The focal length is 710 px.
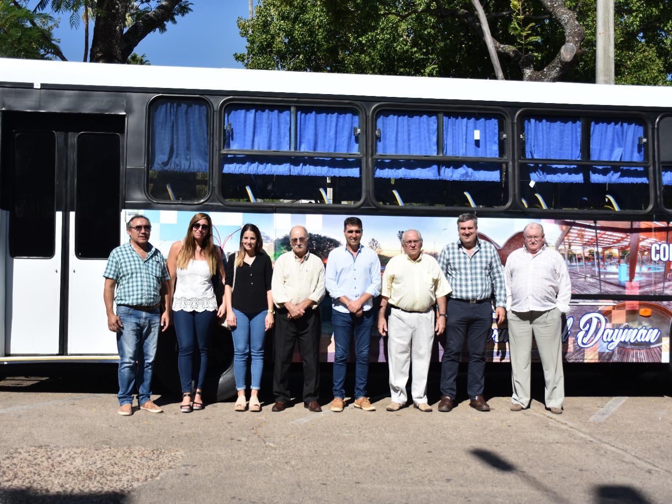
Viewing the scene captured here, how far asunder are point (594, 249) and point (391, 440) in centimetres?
303

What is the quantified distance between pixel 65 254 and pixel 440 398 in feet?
13.9

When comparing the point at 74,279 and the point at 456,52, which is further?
the point at 456,52

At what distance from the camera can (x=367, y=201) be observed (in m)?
7.03

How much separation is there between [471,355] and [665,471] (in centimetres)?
220

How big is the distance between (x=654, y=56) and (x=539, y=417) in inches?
666

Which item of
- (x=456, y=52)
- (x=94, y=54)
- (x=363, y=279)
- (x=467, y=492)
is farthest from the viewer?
(x=456, y=52)

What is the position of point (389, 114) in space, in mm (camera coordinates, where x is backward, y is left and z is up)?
(-7147, -542, 1383)

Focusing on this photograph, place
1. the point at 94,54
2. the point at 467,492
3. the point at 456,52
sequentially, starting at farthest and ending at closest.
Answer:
the point at 456,52, the point at 94,54, the point at 467,492

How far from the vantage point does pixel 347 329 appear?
22.5 feet

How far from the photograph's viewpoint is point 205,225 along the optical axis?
21.5ft

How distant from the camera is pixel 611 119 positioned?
7.41 meters

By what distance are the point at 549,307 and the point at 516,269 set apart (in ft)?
1.57

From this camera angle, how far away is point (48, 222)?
6.88 meters

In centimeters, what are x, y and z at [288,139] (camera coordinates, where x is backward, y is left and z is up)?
(-696, 46, 111)

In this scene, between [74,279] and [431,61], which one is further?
[431,61]

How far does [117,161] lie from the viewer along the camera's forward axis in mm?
6958

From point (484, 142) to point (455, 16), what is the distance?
31.6ft

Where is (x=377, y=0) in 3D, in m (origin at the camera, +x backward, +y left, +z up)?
(-14.69, -0.86, 5.20)

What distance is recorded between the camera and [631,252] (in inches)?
288

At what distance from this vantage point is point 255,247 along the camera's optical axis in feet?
22.1

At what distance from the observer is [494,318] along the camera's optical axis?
7.40 meters

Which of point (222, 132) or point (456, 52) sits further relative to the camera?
point (456, 52)
